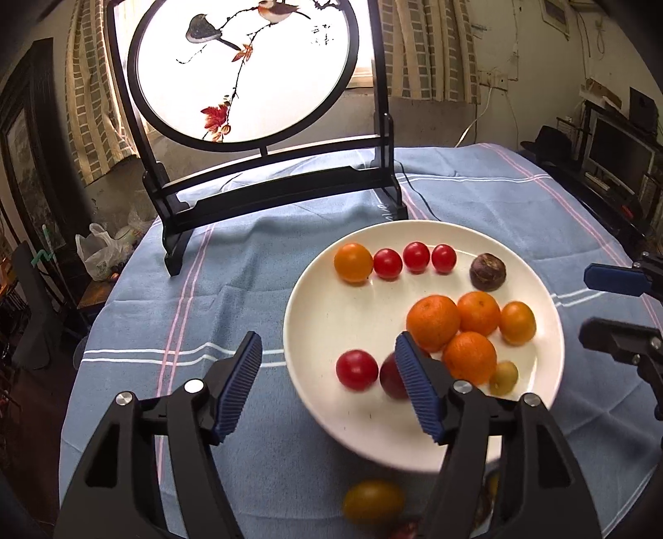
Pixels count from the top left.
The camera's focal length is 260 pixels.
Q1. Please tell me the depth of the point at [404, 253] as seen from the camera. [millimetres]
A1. I'd estimate 266 mm.

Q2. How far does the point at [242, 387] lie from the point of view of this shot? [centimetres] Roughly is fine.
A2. Maybe 9 cm.

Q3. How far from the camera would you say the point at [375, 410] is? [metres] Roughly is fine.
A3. Looks like 0.17 m.

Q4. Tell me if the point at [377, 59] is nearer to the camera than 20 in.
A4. yes

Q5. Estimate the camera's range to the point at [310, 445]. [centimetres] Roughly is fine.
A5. It's 16 cm away.

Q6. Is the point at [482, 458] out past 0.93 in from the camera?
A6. yes

